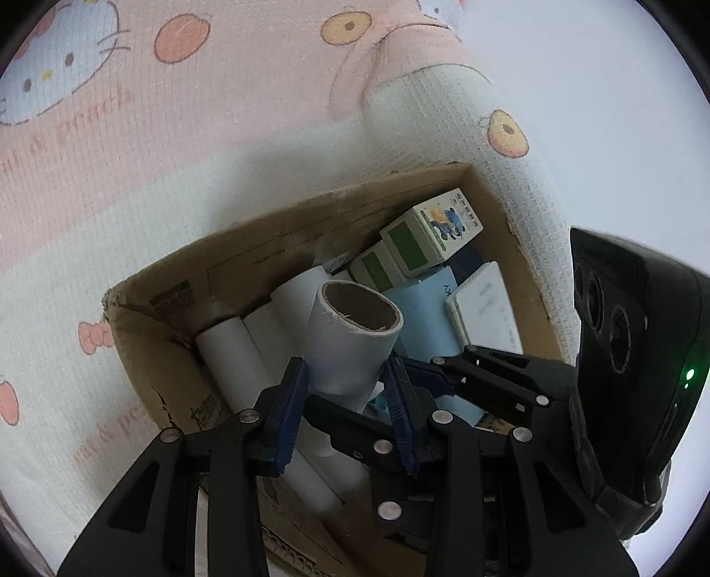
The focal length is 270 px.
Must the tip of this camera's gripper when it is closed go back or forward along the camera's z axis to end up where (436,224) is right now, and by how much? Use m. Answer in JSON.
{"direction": "forward", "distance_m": 0.077}

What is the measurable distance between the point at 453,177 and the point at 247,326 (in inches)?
8.76

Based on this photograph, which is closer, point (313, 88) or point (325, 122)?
point (313, 88)

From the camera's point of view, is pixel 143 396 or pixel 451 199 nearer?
pixel 143 396

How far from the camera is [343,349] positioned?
0.108 m

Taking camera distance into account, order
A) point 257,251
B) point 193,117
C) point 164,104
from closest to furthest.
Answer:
point 257,251, point 164,104, point 193,117

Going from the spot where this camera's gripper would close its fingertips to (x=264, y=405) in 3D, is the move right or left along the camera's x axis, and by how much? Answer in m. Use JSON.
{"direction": "left", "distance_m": 0.030}

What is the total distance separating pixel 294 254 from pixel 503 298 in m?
0.201

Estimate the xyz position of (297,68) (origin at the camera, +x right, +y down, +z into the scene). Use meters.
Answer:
(-0.073, -0.306, 0.272)

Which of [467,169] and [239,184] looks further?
[239,184]

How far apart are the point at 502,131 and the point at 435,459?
0.974ft

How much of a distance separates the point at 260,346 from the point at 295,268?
6.6 cm

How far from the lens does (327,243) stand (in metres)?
0.184

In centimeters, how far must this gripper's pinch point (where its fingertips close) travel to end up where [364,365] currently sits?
2.1

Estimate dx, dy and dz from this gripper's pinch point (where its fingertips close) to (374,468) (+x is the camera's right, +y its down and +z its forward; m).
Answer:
(0.008, 0.021, -0.056)

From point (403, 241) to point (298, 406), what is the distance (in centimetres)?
16.5

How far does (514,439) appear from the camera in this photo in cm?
6.4

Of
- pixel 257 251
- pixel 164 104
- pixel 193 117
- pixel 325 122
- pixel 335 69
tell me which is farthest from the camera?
pixel 325 122

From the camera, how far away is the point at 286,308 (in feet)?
0.620

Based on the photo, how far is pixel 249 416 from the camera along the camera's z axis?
0.077 metres

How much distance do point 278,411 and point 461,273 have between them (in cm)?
20.3

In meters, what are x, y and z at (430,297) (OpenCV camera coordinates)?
(0.063, 0.003, 0.211)

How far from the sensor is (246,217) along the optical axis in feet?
1.005

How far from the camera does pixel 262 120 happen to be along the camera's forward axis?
313mm

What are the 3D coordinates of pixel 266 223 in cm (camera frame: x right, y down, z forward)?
(-3.8, -3.2, 11.6)

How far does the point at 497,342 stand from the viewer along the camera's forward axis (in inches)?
9.11

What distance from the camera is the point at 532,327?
0.814 feet
